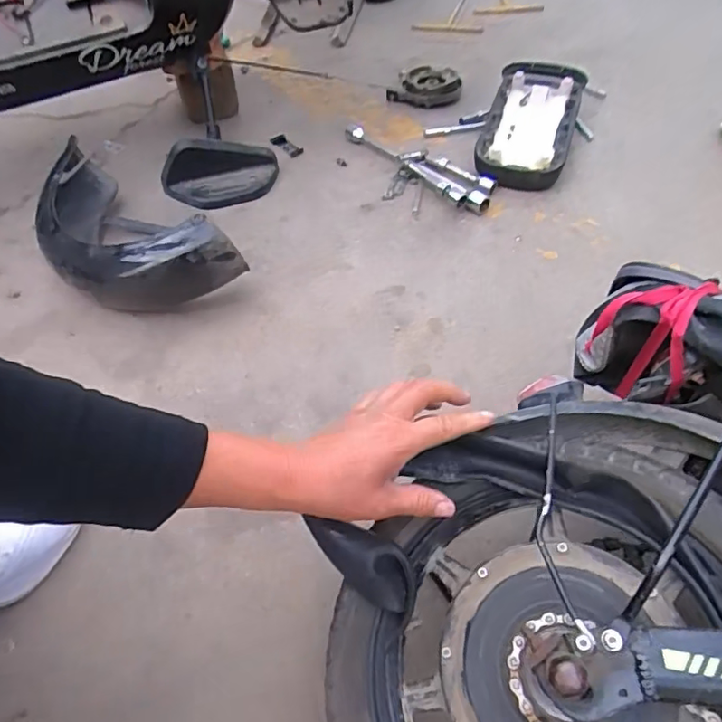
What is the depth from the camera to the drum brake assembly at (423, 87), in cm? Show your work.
Edge pixels: (386, 89), (459, 97)
Real size across the view ≈ 15.5 cm
Size in the image = √((459 - 386)² + (97 - 89)²) = 73 px
Focal length ≈ 550 px
Distance from the camera = focal length × real size / size in the image = 550 × 15.5 / 73 = 116.8 cm
